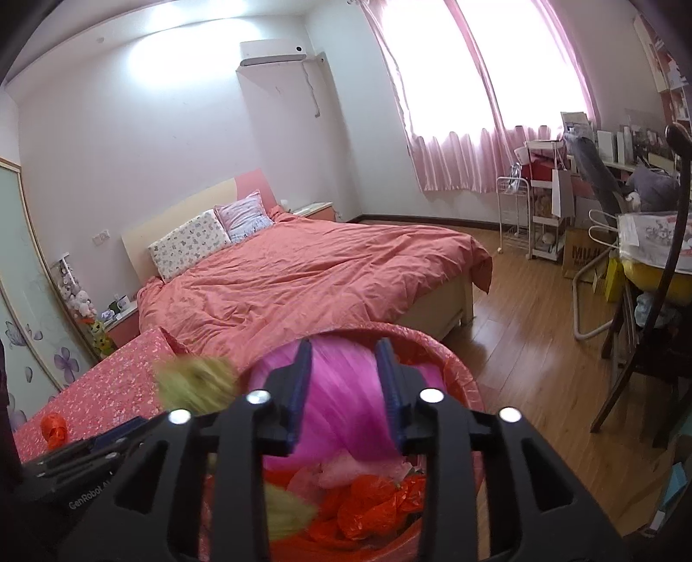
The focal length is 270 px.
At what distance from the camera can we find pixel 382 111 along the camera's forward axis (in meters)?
2.30

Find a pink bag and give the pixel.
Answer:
(341, 389)

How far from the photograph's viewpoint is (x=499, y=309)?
4.125 feet

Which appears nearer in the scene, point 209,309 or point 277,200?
point 209,309

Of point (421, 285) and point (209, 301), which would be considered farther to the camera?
point (209, 301)

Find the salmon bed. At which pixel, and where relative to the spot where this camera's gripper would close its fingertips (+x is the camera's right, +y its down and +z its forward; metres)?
[311, 276], offset (-0.141, -0.062, 0.977)

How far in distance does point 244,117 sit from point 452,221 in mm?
2338

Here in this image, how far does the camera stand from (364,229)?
1450 millimetres

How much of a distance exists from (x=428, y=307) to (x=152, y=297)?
5.894ft

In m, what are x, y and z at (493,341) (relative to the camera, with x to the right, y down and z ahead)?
(0.693, 0.273, 1.088)

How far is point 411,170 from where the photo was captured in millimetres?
2456

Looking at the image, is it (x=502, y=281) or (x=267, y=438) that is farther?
(x=502, y=281)

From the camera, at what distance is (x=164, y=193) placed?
1901mm

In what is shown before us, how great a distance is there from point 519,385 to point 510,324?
38.6 cm

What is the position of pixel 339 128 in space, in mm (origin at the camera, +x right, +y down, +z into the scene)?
(-65, -1877, 2853)

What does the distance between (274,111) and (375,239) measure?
2.17 m

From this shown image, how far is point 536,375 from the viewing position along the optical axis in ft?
2.74

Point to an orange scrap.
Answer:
(54,428)

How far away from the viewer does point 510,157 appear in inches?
61.00

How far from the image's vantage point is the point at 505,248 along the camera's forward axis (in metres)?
1.77
